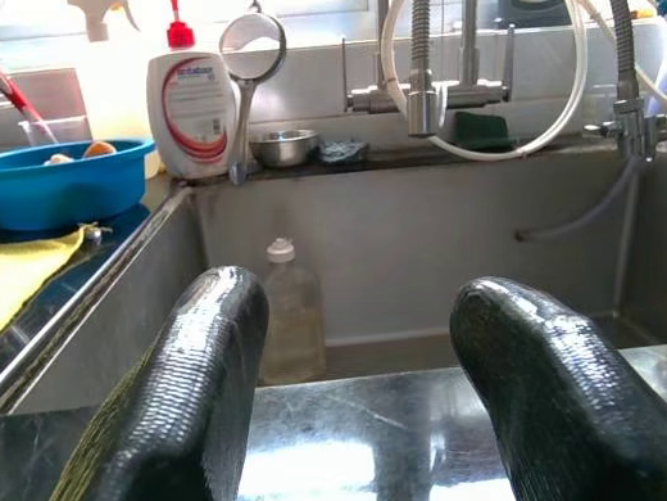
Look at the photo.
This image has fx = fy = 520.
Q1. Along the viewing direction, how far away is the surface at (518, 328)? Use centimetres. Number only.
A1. 7.7

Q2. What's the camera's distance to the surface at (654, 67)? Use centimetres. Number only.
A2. 60.8

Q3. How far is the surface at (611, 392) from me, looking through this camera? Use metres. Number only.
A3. 0.061

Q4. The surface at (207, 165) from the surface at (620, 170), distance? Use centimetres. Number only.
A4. 47.9

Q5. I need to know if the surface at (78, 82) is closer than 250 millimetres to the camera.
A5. no

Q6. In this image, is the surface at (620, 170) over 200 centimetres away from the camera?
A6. no

